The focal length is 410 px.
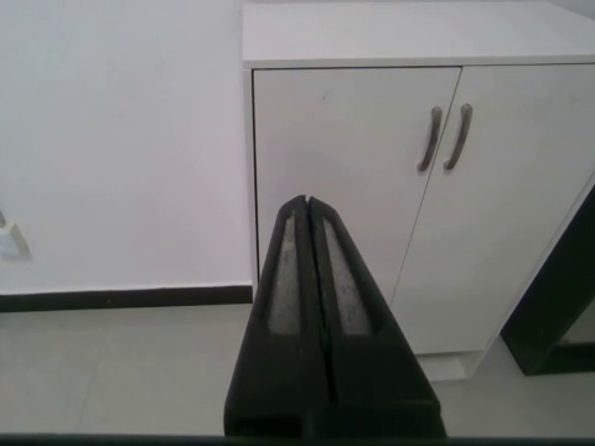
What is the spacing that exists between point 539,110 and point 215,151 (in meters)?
0.573

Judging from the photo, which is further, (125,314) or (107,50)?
(125,314)

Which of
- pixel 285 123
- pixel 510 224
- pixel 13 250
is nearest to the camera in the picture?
pixel 285 123

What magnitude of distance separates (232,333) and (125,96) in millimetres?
653

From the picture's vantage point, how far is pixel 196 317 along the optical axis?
111.6 centimetres

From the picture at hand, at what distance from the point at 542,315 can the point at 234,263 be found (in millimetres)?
741

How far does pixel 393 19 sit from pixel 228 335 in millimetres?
836

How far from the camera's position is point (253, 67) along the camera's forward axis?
0.450m

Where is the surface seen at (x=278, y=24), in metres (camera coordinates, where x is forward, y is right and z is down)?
(0.560, -0.027, -0.274)

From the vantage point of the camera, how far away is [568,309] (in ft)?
2.876

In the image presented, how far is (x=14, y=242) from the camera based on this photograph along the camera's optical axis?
0.910 m

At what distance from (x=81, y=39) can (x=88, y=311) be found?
2.450 feet

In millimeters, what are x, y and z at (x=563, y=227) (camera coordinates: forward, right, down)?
(690, 436, 8)

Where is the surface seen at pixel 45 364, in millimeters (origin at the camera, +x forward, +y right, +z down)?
(988, -644, 363)

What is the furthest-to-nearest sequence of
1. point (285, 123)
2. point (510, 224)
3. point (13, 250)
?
point (13, 250), point (510, 224), point (285, 123)

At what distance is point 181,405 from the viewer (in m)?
0.939

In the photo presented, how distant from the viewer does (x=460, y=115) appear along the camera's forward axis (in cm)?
53.2

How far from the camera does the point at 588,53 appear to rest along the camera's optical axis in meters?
0.499

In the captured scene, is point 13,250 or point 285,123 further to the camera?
point 13,250

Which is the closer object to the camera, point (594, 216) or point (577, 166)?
point (577, 166)

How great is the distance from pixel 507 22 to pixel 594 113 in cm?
17.6

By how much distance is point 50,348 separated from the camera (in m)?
1.022

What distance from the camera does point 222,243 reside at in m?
1.015
